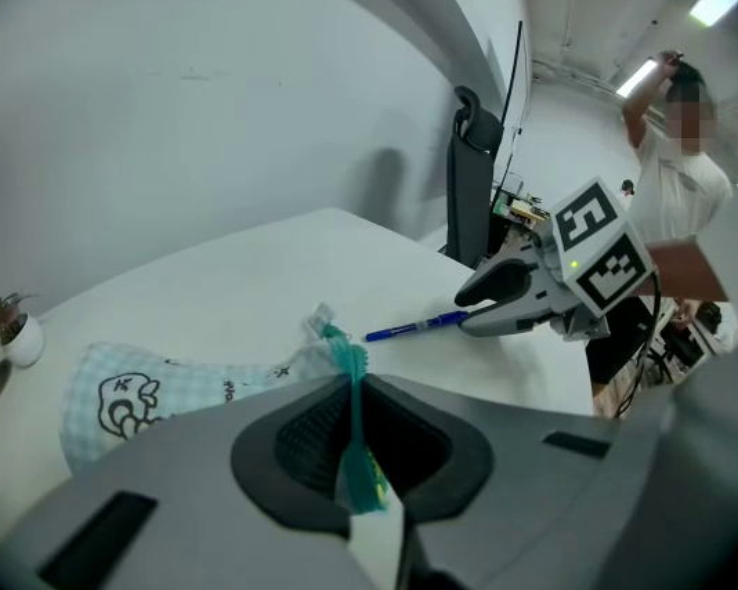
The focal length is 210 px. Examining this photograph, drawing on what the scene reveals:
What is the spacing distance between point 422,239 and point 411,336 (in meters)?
1.383

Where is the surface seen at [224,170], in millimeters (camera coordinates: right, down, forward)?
(-286, -241, 313)

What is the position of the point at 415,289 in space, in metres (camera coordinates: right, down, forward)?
(0.066, -0.007, 0.296)

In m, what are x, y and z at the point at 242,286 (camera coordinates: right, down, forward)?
(-0.160, -0.008, 0.238)

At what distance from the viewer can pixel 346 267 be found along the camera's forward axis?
30.9 centimetres

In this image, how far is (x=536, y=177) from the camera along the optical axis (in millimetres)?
3135

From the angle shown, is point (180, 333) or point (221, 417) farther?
point (180, 333)

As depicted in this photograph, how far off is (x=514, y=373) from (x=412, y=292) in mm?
162

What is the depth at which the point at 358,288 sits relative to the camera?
0.277 meters

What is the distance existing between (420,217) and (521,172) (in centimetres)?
392.5

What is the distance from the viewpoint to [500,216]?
7.189ft

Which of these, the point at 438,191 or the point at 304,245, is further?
the point at 438,191

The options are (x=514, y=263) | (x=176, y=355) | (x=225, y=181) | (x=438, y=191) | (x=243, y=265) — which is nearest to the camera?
(x=176, y=355)

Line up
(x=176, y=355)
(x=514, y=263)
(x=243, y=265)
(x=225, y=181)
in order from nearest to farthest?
(x=176, y=355) → (x=514, y=263) → (x=243, y=265) → (x=225, y=181)

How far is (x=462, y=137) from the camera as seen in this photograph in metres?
0.464

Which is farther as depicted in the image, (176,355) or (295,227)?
(295,227)

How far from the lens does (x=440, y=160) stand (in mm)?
1069

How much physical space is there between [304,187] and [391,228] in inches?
23.66

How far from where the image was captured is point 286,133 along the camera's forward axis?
0.367 m

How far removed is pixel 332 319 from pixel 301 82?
0.514m

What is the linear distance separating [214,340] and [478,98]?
0.764m

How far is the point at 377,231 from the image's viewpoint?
434 millimetres

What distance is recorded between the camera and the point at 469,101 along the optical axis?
16.19 inches
